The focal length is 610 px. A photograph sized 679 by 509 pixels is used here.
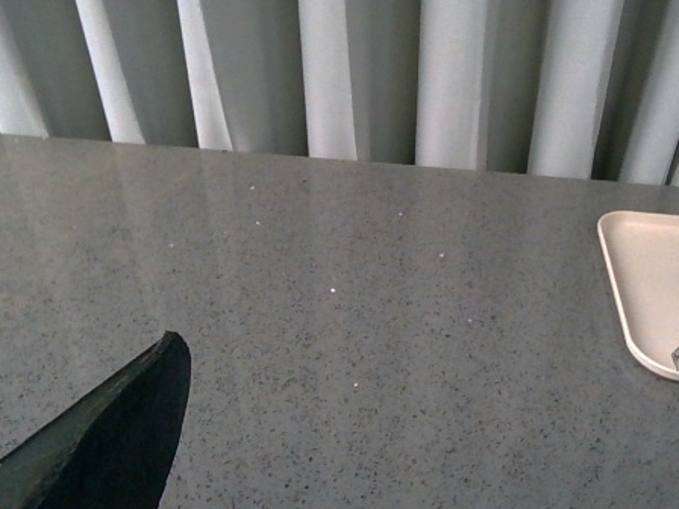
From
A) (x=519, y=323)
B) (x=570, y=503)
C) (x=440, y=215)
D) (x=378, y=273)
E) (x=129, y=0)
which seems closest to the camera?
(x=570, y=503)

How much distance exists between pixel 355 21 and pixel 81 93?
0.378 meters

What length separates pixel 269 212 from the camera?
0.617 metres

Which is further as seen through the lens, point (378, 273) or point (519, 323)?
point (378, 273)

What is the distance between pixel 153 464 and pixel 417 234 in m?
0.499

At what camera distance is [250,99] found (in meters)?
0.701

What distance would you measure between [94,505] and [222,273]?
46.0 centimetres

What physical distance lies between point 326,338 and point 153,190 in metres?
0.310

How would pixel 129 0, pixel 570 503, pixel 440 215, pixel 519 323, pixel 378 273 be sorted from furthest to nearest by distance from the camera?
pixel 129 0
pixel 440 215
pixel 378 273
pixel 519 323
pixel 570 503

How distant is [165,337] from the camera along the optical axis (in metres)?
0.097

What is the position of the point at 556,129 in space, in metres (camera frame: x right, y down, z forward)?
(0.240, -0.138, 0.649)

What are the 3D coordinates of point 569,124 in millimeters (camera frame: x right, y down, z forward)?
(250, -141, 639)

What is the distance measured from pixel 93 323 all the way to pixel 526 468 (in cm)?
33.3

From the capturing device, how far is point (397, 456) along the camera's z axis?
36.9 cm

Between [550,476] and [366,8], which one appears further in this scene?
[366,8]

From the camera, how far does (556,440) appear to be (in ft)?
1.228

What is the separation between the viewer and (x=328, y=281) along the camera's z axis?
0.518 metres

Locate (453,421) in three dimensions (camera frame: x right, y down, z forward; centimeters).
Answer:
(7.4, 10.7, 38.9)

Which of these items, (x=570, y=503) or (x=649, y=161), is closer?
(x=570, y=503)

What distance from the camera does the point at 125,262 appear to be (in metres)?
0.547

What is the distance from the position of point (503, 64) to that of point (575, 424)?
0.399m

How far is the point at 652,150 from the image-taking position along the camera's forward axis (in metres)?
0.638

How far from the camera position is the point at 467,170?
69.1cm
